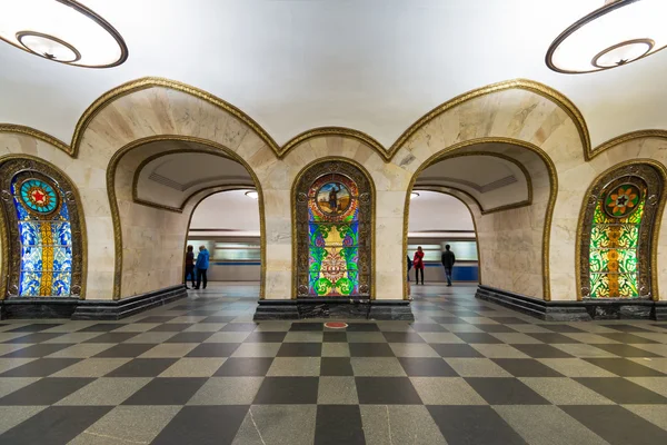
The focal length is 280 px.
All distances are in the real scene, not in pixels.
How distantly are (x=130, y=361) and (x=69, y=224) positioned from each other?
345 cm

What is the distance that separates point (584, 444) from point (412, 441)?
106 centimetres

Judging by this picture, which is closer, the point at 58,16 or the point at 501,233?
the point at 58,16

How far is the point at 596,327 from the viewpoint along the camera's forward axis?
4.46 metres

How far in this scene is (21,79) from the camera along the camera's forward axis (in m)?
3.79

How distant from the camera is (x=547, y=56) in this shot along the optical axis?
134 inches

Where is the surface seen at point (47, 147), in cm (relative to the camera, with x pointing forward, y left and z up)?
(465, 472, 124)

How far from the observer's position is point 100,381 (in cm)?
256

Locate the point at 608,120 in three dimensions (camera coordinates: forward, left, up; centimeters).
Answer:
(446, -434, 161)

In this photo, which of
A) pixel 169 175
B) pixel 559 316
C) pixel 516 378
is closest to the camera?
pixel 516 378

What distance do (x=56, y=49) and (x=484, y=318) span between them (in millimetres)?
7060

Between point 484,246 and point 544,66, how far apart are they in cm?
457

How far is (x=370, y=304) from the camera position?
196 inches

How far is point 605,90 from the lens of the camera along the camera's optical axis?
158 inches

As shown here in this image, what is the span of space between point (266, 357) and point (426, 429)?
188 centimetres

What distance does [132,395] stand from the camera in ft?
7.61

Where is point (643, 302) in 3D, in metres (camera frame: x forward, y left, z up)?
(5.03, -5.52, -1.42)

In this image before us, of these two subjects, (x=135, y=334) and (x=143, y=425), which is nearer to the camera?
(x=143, y=425)

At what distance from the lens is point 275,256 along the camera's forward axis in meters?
4.99

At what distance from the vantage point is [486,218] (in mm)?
7180

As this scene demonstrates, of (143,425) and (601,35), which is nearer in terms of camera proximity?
(143,425)

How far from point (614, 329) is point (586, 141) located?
3.01 meters

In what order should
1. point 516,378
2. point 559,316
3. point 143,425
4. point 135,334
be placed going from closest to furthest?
point 143,425
point 516,378
point 135,334
point 559,316
